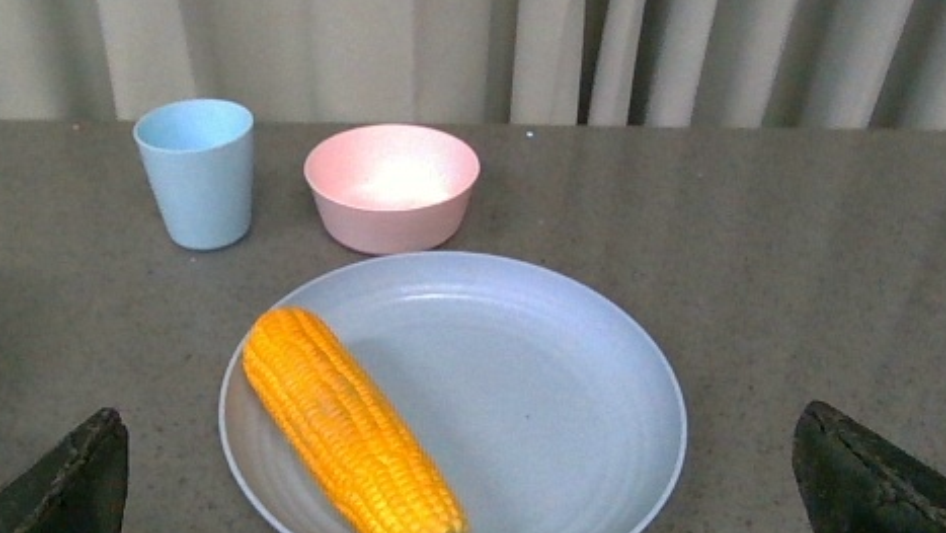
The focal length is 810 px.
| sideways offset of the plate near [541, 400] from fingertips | 7.0 cm to the right |
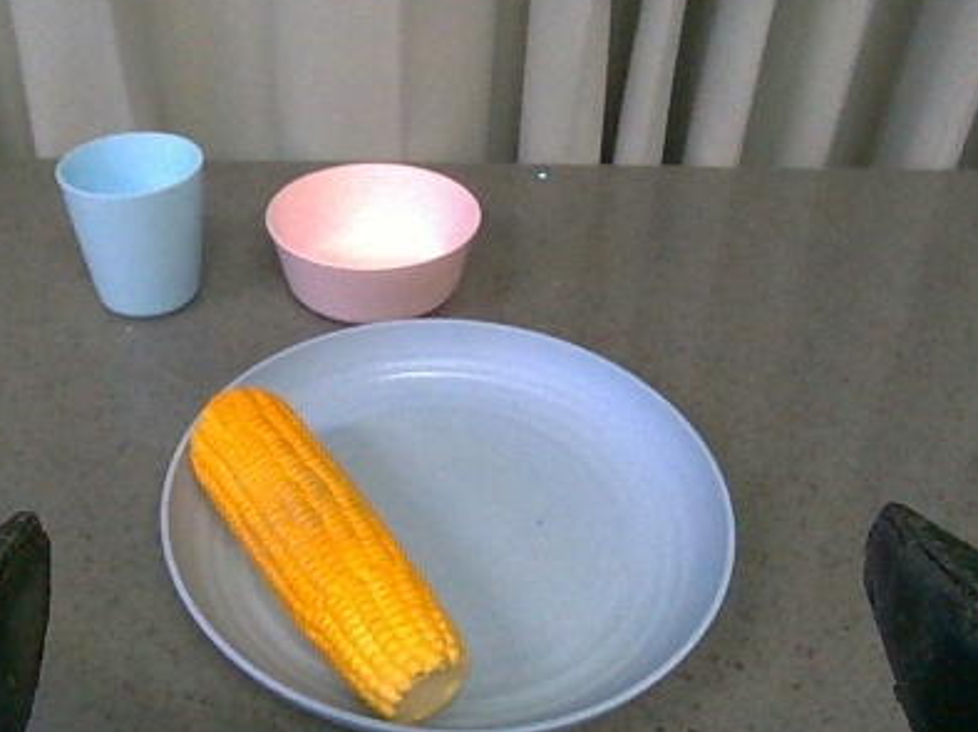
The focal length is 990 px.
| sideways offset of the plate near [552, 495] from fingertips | 6.8 cm to the right |
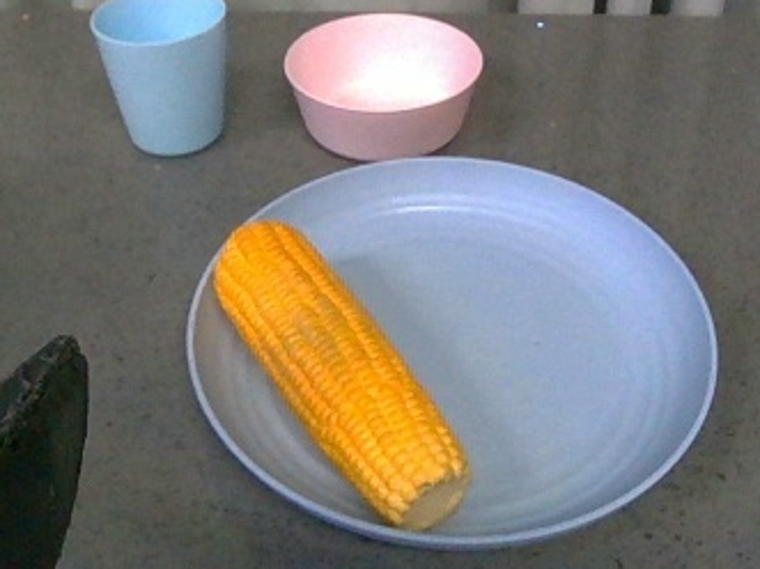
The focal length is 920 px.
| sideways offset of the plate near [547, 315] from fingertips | 6.7 cm to the right |
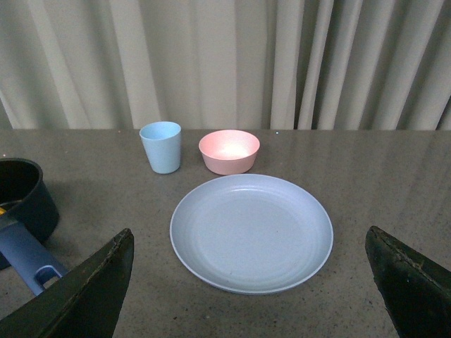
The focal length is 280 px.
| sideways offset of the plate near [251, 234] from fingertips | 2.8 cm to the right |
